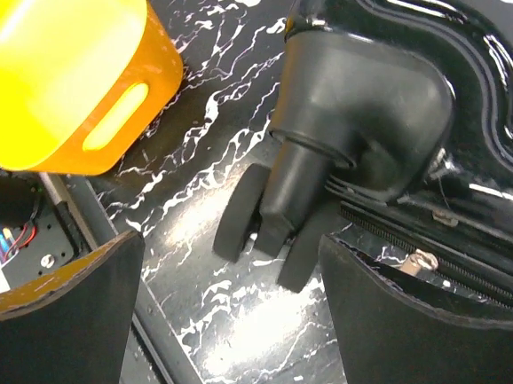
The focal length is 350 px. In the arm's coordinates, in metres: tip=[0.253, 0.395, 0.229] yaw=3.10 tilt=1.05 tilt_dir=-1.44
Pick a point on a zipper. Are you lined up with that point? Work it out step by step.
Zipper: pixel (446, 270)
Spot straight below the gripper: (238, 244)
Error right in the image ≈ 0.110 m
Error up in the image ≈ -0.014 m
Image right, in the arm's axes = (cos(yaw), sin(yaw)) = (cos(3.10), sin(3.10)) = (-0.999, 0.042)
Image up, in the arm's axes = (-sin(yaw), cos(yaw)) = (-0.042, -0.999)
Move = error right × image right + error up × image up = 0.110 × (-0.999, 0.042) + (-0.014) × (-0.042, -0.999) = (-0.109, 0.019) m
Target = tip + move = (0.253, 0.395) + (-0.109, 0.019) = (0.144, 0.414) m
Distance to move = √((-0.109)² + 0.019²) = 0.111 m
Lined up (within 0.02 m)? 0.111 ≥ 0.02, so no
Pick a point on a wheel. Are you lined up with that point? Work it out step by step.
Wheel: pixel (240, 219)
Spot straight below the gripper: (238, 244)
Error right in the image ≈ 0.002 m
Error up in the image ≈ 0.012 m
Image right, in the arm's axes = (cos(yaw), sin(yaw)) = (cos(3.10), sin(3.10)) = (-0.999, 0.042)
Image up, in the arm's axes = (-sin(yaw), cos(yaw)) = (-0.042, -0.999)
Move = error right × image right + error up × image up = 0.002 × (-0.999, 0.042) + 0.012 × (-0.042, -0.999) = (-0.003, -0.012) m
Target = tip + move = (0.253, 0.395) + (-0.003, -0.012) = (0.250, 0.383) m
Distance to move = √((-0.003)² + (-0.012)²) = 0.012 m
Lined up (within 0.02 m)? 0.012 < 0.02, so yes
